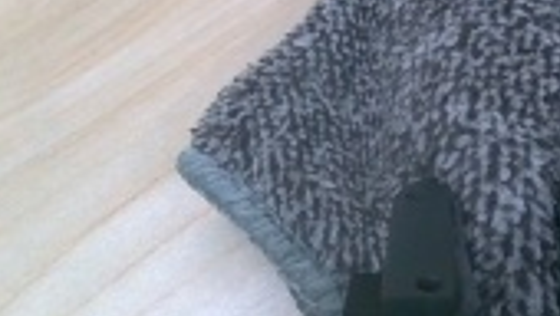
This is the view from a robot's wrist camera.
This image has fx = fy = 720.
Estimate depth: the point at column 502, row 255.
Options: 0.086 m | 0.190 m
0.086 m
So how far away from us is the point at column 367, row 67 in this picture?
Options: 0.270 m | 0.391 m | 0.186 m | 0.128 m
0.128 m
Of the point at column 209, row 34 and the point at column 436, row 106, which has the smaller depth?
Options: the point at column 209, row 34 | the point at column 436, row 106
the point at column 436, row 106
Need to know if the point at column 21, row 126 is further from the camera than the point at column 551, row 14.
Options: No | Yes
Yes
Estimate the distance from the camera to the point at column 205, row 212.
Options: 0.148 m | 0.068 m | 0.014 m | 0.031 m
0.148 m
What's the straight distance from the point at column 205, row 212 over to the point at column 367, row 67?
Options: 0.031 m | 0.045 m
0.045 m
